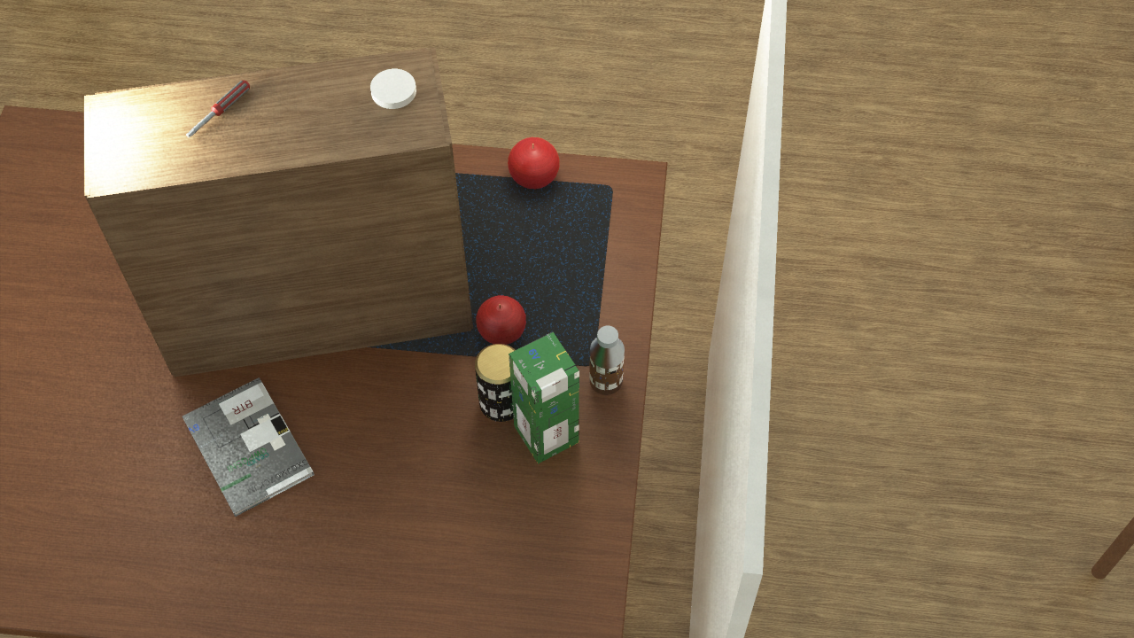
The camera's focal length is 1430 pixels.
<question>How far is the bottle seen at (606, 361) away from the cap seen at (392, 89)?</question>
<answer>Approximately 0.50 meters.</answer>
<question>what is distance of the cap seen at (392, 89) to the camera</question>
<answer>Approximately 1.84 meters.</answer>
<question>Please tell me the depth of the box seen at (545, 397) as seen from the camera.</question>
<answer>Approximately 1.91 meters.</answer>
<question>Please tell me whether the spot at (850, 299) or the screwdriver seen at (222, 105) is farther from the camera.</question>
<answer>The spot at (850, 299).</answer>
<question>Kindly provide the distance between the box seen at (545, 397) and the screwdriver seen at (222, 105).</question>
<answer>Approximately 0.57 meters.</answer>
<question>For my depth test, please say which of the spot at (715, 30) and the bottle seen at (606, 361) is the farther object.</question>
<answer>The spot at (715, 30).</answer>
<question>Is the spot at (488, 335) nearer than 1 meter to the camera or not? Write 1 for yes and 0 for no.</question>
<answer>0</answer>
